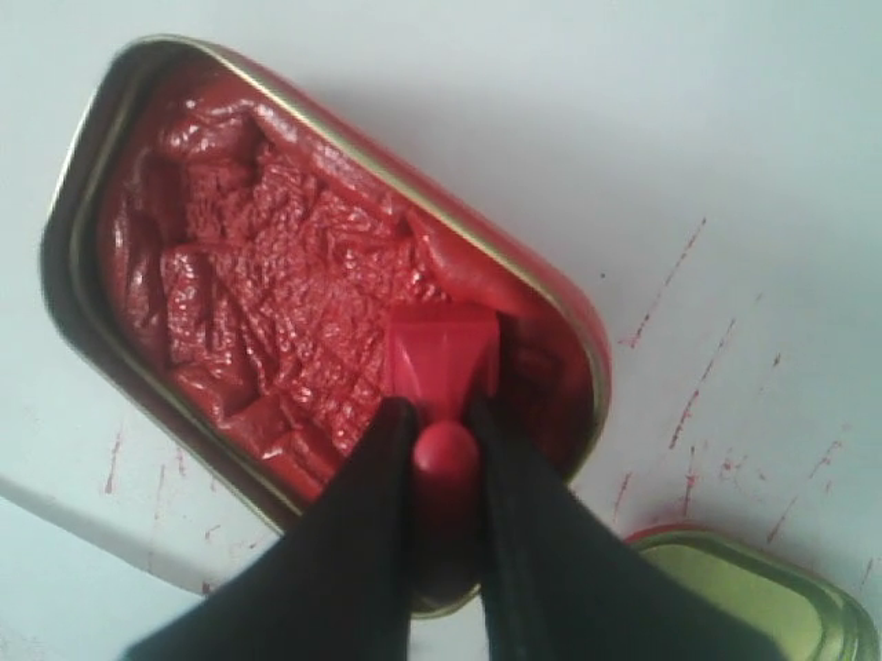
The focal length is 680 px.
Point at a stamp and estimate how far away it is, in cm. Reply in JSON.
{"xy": [443, 355], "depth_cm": 11.3}
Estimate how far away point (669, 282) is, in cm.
18.2
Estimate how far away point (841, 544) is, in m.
0.189
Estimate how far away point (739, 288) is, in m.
0.181
